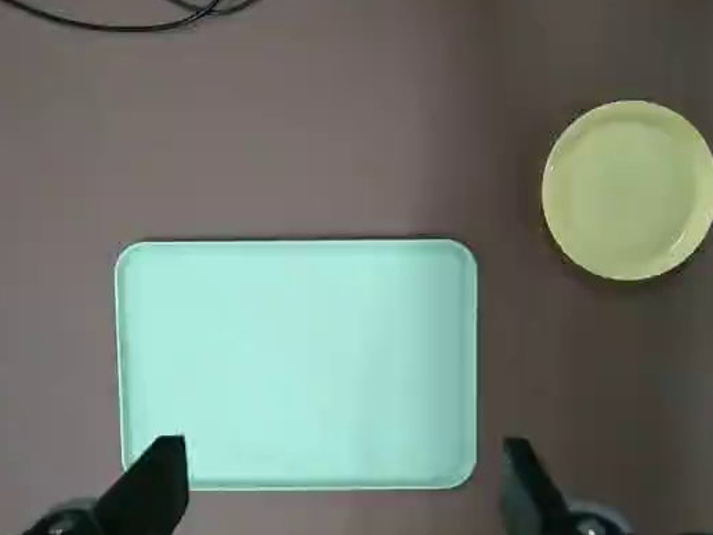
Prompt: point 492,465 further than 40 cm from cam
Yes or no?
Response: Yes.

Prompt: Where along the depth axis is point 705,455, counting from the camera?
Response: 57.0 cm.

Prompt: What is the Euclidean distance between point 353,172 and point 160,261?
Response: 22.6 cm.

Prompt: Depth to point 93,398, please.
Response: 58.7 cm.

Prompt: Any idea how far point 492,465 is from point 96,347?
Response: 44.9 cm.

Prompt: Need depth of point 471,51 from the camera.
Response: 56.3 cm.

